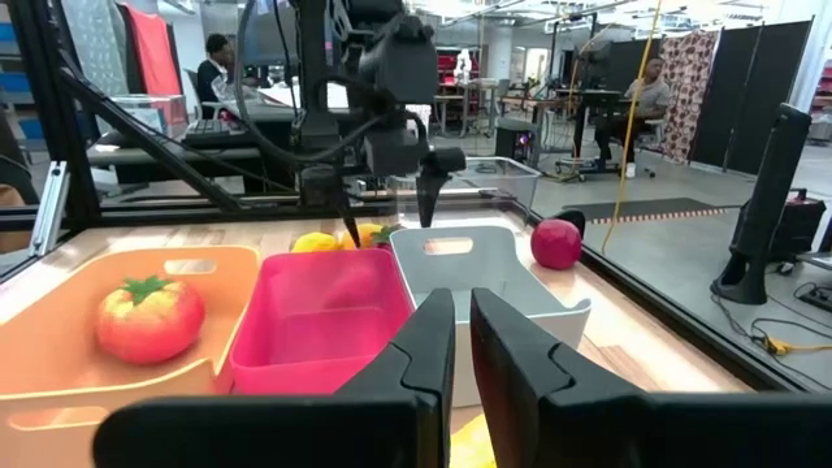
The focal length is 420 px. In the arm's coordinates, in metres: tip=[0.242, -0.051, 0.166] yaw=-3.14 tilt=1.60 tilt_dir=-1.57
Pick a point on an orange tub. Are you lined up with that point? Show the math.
Orange tub: pixel (85, 390)
Spot straight below the gripper: below the image
Error right in the image ≈ -0.181 m
Error up in the image ≈ 0.080 m
Image right, in the arm's axes = (cos(yaw), sin(yaw)) = (cos(-3.14), sin(-3.14)) = (-1.000, -0.002)
Image up, in the arm's axes = (-sin(yaw), cos(yaw)) = (0.002, -1.000)
Move = error right * image right + error up * image up = -0.181 * (-1.000, -0.002) + 0.080 * (0.002, -1.000) = (0.181, -0.080) m
New position = tip + move = (0.242, -0.051) + (0.181, -0.080) = (0.423, -0.131) m
Distance to move = sqrt(0.181^2 + (-0.080)^2) = 0.198 m
Lined up (within 0.02 m)? 0.198 >= 0.02, so no
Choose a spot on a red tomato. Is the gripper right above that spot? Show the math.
Red tomato: pixel (151, 312)
Spot straight below the gripper: below the image
Error right in the image ≈ -0.224 m
Error up in the image ≈ 0.199 m
Image right, in the arm's axes = (cos(yaw), sin(yaw)) = (cos(-3.14), sin(-3.14)) = (-1.000, -0.002)
Image up, in the arm's axes = (-sin(yaw), cos(yaw)) = (0.002, -1.000)
Move = error right * image right + error up * image up = -0.224 * (-1.000, -0.002) + 0.199 * (0.002, -1.000) = (0.224, -0.199) m
New position = tip + move = (0.242, -0.051) + (0.224, -0.199) = (0.466, -0.250) m
Distance to move = sqrt(0.224^2 + (-0.199)^2) = 0.300 m
Lined up (within 0.02 m)? 0.300 >= 0.02, so no
